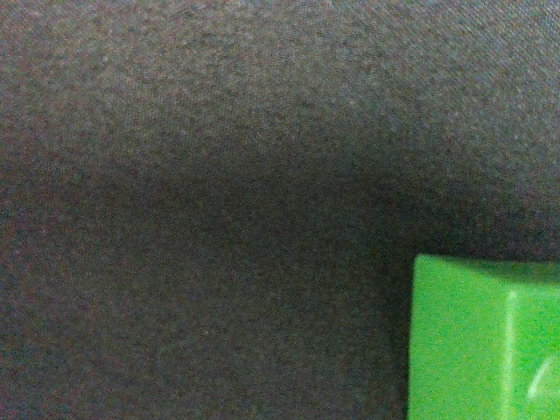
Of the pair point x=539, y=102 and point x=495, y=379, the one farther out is point x=539, y=102.
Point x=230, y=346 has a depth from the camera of 90 mm.
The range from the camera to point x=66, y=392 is 91 mm.
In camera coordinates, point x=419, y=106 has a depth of 89 mm.
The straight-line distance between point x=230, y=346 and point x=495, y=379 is 47 mm.
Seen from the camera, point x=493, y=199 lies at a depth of 89 mm.
